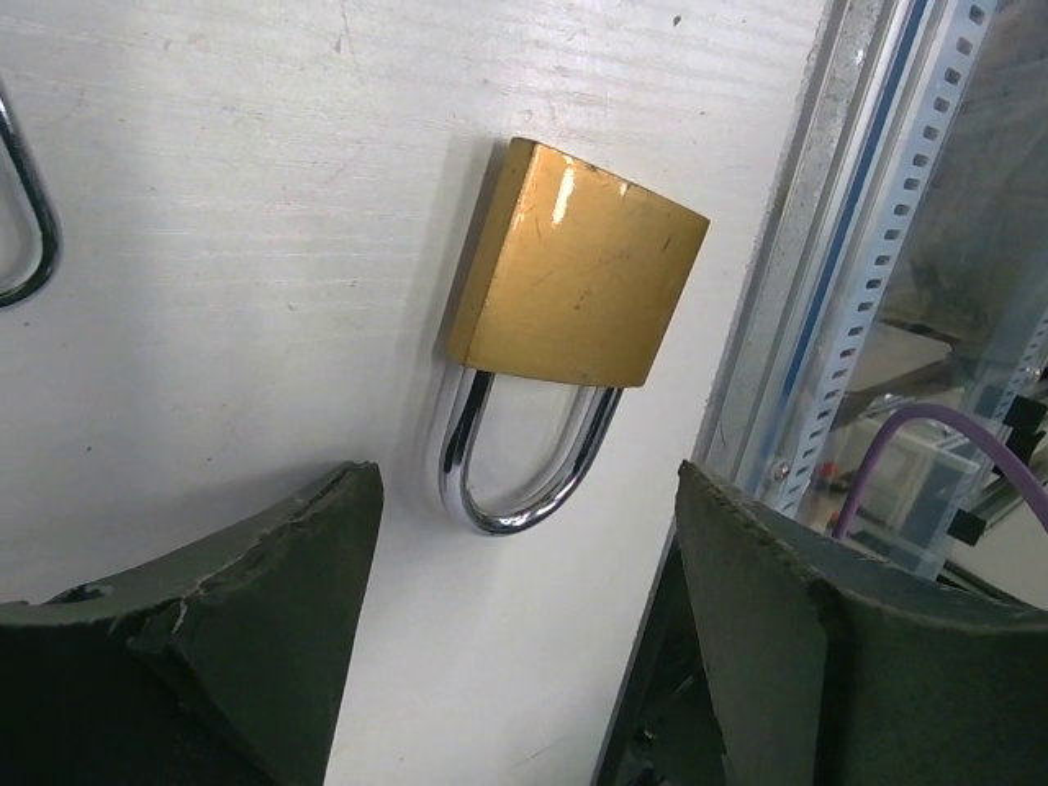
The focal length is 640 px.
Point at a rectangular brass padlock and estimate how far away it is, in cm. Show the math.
Location: (580, 269)
Endpoints: (544, 379), (612, 174)
Size in the image = sqrt((612 - 544)^2 + (379 - 174)^2) = 216 px
Real size ≈ 4.9 cm
Depth = focal length * real size / size in the image = 640 * 4.9 / 216 = 14.5 cm
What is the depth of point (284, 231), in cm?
11.9
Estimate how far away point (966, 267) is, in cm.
38.1
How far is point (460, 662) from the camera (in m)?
0.211
